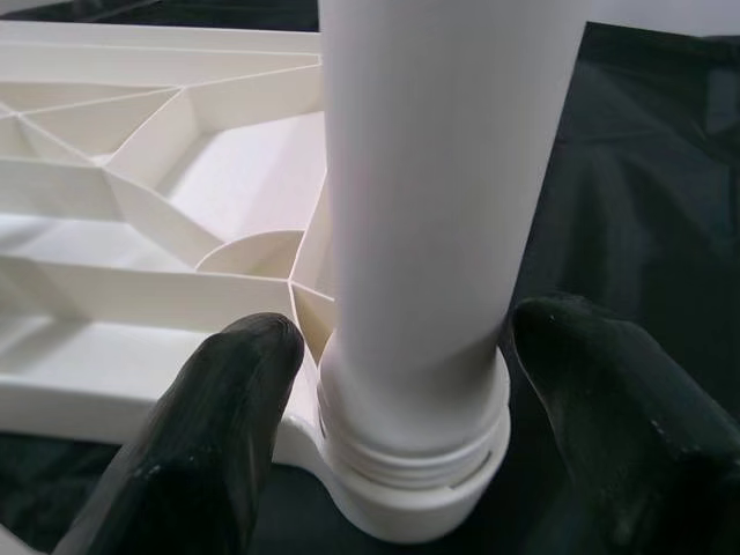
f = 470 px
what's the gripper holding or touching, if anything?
nothing clearly gripped, white tube between fingers

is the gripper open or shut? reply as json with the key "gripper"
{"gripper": "open"}

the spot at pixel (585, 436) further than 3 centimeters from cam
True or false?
true

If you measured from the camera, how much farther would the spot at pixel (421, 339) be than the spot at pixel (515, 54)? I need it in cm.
2.4

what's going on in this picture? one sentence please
two black gripper fingers sit on either side of a white tube that's set into a round socket at the corner of a ribbed white plastic panel, with dark sheeting around it.

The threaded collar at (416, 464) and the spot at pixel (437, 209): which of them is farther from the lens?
threaded collar at (416, 464)

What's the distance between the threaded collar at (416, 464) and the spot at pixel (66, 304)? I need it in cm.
15.5

